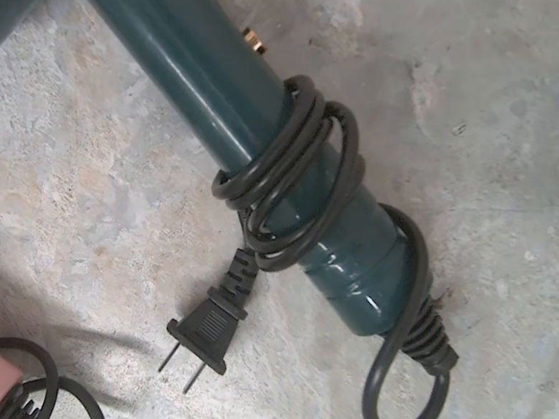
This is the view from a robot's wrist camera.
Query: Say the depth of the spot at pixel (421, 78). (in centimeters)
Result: Estimated at 19.5 centimeters.
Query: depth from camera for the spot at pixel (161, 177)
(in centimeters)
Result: 20.0 centimeters, roughly.
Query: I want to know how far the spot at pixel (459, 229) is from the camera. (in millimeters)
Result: Approximately 201 millimeters.
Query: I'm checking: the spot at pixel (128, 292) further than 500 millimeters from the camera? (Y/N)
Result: N
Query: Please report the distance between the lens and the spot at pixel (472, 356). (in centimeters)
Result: Depth: 20.6 centimeters.
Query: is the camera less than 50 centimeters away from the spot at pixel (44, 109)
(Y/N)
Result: Y
